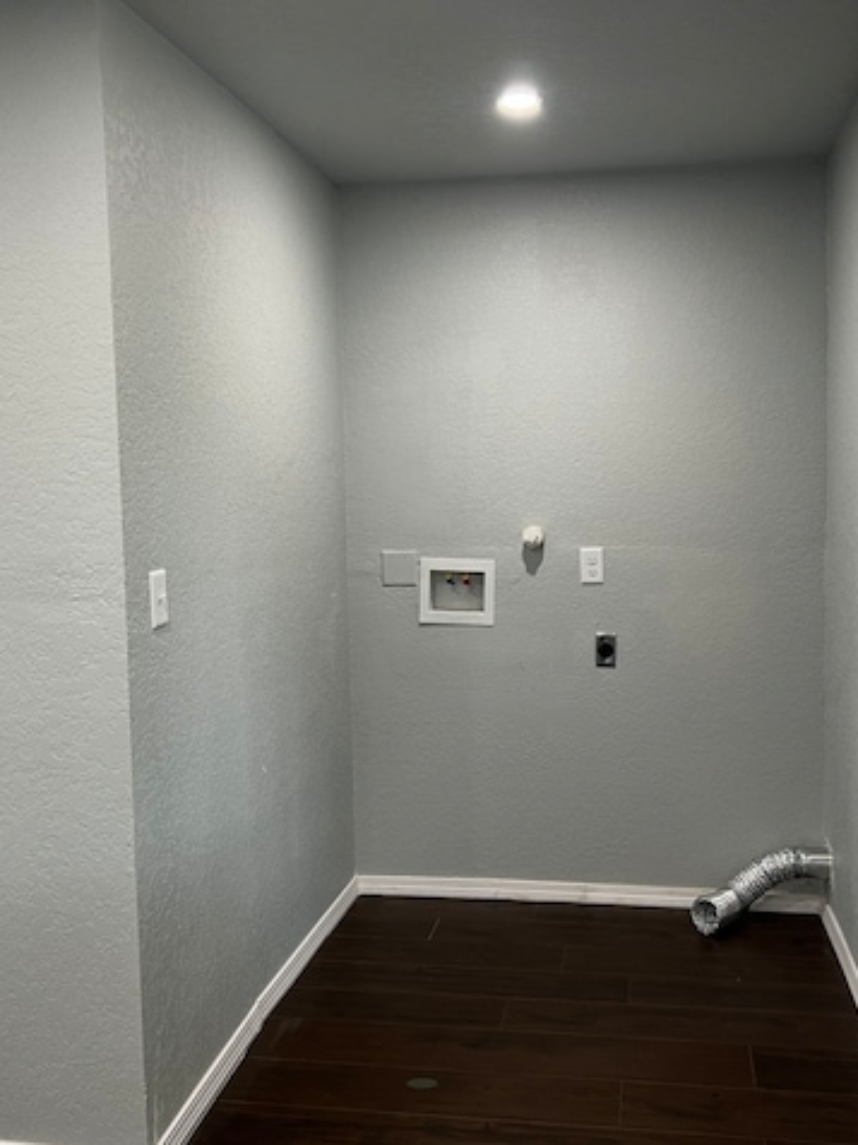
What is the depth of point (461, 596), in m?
3.824
